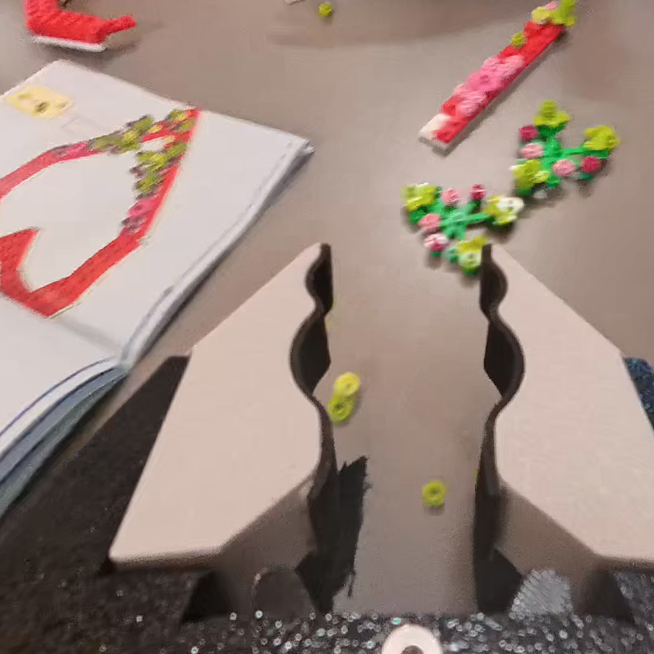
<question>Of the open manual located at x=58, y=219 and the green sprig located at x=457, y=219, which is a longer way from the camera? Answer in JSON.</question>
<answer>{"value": "open manual"}</answer>
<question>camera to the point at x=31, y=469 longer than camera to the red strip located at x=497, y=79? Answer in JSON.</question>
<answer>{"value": false}</answer>
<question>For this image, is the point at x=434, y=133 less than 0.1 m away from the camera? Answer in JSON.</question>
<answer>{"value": false}</answer>
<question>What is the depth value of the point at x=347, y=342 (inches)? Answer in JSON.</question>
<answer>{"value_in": 7.8}</answer>
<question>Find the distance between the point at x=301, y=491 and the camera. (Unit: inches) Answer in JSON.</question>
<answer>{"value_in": 2.8}</answer>
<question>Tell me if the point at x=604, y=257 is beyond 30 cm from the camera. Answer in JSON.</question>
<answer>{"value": false}</answer>
